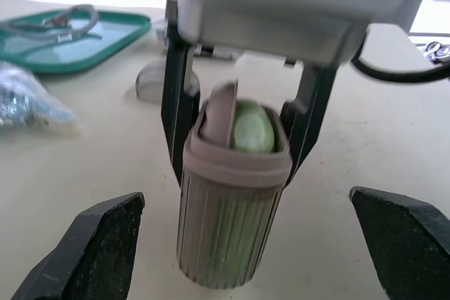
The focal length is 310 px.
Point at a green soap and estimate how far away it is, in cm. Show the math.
Position in the image: (253, 135)
Opposite edges: (233, 124), (273, 129)
Apparent span = √((273 − 233)² + (129 − 124)²) = 40 px
True span ≈ 1.6 cm
Distance = focal length × true span ÷ apparent span = 310 × 1.6 ÷ 40 = 12.4 cm
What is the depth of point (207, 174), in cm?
11.1
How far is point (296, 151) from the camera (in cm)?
13.8
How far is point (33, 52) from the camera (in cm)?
40.3
